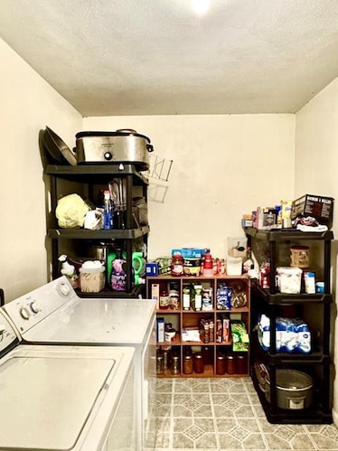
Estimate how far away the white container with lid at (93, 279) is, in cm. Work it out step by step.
Endpoints: (92, 260), (92, 294)
Real size: about 23.7 cm
Size in pixels = 294 - 260 = 34 px
Focal length: about 300 px
Depth = focal length * real size / size in pixels = 300 * 23.7 / 34 = 209.1 cm
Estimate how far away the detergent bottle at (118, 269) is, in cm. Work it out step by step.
Endpoints: (118, 251), (118, 292)
Real size: about 29.2 cm
Size in pixels = 292 - 251 = 41 px
Depth = focal length * real size / size in pixels = 300 * 29.2 / 41 = 213.7 cm
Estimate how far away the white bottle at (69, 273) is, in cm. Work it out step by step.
Endpoints: (58, 259), (78, 284)
Real size: about 22.6 cm
Size in pixels = sqrt((78 - 58)^2 + (284 - 259)^2) = 32 px
Depth = focal length * real size / size in pixels = 300 * 22.6 / 32 = 211.9 cm
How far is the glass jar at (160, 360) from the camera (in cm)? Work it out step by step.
Endpoints: (160, 348), (160, 375)
Real size: about 25.0 cm
Size in pixels = 375 - 348 = 27 px
Depth = focal length * real size / size in pixels = 300 * 25.0 / 27 = 277.8 cm
